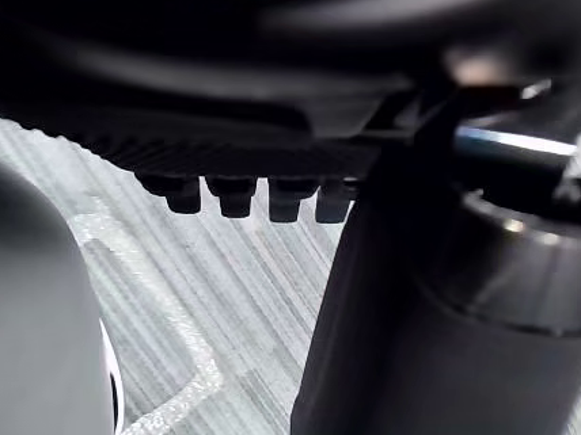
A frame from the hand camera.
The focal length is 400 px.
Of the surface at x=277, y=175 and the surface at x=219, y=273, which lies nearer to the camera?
the surface at x=277, y=175

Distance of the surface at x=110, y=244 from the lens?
56.9 cm

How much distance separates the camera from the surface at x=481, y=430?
4.3 cm

